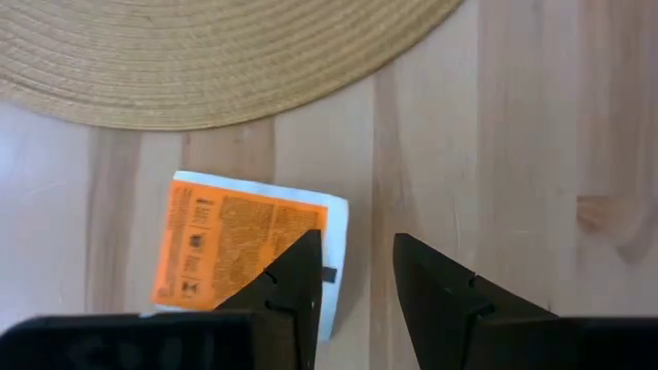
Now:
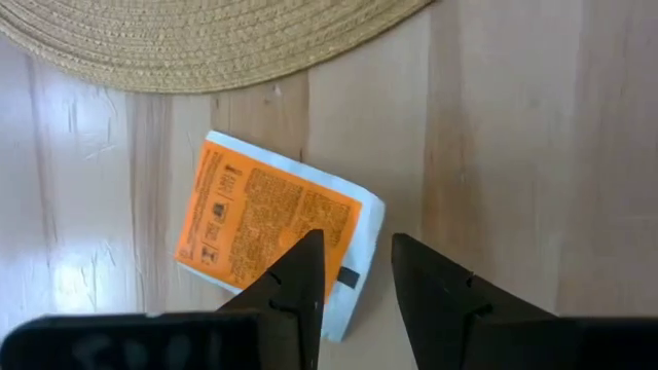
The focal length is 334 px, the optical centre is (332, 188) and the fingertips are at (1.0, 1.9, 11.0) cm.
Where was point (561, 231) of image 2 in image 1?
[475, 243]
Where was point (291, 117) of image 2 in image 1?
[259, 154]
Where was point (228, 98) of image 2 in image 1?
[199, 136]
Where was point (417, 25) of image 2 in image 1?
[365, 85]
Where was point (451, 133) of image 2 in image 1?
[392, 168]
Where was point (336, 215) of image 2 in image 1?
[307, 222]
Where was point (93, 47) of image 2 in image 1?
[56, 83]
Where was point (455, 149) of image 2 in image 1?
[396, 181]
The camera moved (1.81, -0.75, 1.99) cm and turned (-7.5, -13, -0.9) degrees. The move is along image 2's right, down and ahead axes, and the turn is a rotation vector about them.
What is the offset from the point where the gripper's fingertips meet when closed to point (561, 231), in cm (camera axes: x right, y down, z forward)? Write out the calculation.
In image 1: (475, 243)
Lens distortion: small
Without the rotation = (475, 243) rotated by (7.5, 13, 0.9) degrees = (573, 206)
Shift in y = 206 - 231 = -25 px
Pixels from centre = 206 - 188 = 18 px
Depth = (focal length · move down - pixels from centre · move ahead) / shift = (334 · (-0.75) - 18 · 1.99) / (-25) = (-250.5 - 35.82) / (-25) = -286.32 / (-25) = 11.5 cm
Right of the camera = (x - centre x) · depth / focal length = (561 - 332) · 11.5 / 334 = 7.9 cm
Down from the camera = (y - centre y) · depth / focal length = (231 - 188) · 11.5 / 334 = 1.5 cm
From the fingertips = (right, down, depth) - fingertips = (7.9, 1.5, 11.5) - (1.0, 1.9, 11.0) = (6.9, -0.4, 0.5) cm
If I closed now, would that point be between the fingertips? no
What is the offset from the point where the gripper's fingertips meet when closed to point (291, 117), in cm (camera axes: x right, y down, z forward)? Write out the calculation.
In image 1: (259, 154)
Lens distortion: small
Without the rotation = (259, 154) rotated by (7.5, 13, 0.9) degrees = (336, 110)
Shift in x = 336 - 291 = 45 px
Pixels from centre = 336 - 332 = 4 px
Depth = (focal length · move right - pixels from centre · move ahead) / shift = (334 · 1.81 - 4 · 1.99) / 45 = (604.54 - 7.96) / 45 = 596.58 / 45 = 13.3 cm
Right of the camera = (x - centre x) · depth / focal length = (291 - 332) · 13.3 / 334 = -1.6 cm
Down from the camera = (y - centre y) · depth / focal length = (117 - 188) · 13.3 / 334 = -2.8 cm
From the fingertips = (right, down, depth) - fingertips = (-1.6, -2.8, 13.3) - (1.0, 1.9, 11.0) = (-2.6, -4.7, 2.3) cm
If I closed now, would that point be between the fingertips? no
